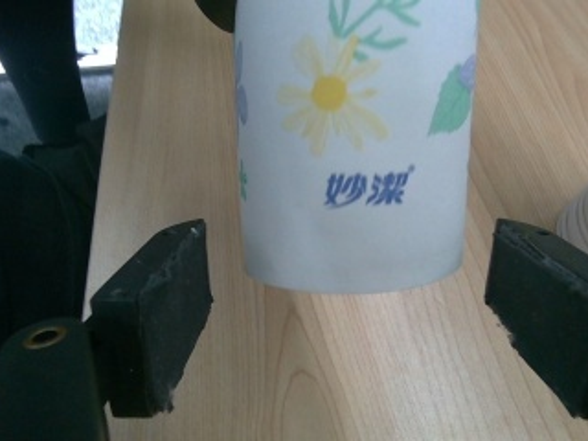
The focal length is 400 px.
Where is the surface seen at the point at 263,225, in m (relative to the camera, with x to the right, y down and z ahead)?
(-0.008, 0.001, 0.103)

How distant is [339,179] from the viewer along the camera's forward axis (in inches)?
3.66

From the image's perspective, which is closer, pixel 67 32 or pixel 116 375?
pixel 116 375

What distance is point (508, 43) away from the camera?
0.305 m

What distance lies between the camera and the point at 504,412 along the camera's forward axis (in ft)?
0.562

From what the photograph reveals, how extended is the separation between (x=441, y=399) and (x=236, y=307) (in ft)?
0.340

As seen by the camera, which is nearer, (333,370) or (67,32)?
(333,370)

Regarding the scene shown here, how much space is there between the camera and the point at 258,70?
0.312 feet

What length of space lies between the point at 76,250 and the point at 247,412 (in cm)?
19.0

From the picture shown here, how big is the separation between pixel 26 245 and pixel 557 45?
41.9 centimetres

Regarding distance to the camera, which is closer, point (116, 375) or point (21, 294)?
point (116, 375)

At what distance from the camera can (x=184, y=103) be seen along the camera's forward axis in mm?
270

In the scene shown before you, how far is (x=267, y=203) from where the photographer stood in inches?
3.97

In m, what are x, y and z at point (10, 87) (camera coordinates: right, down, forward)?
(-0.845, -0.398, 1.226)

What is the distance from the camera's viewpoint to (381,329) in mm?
191

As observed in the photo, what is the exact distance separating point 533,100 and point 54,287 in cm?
35.2

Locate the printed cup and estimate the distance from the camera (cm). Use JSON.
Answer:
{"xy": [351, 138], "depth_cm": 9.1}

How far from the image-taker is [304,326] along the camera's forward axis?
0.631 ft
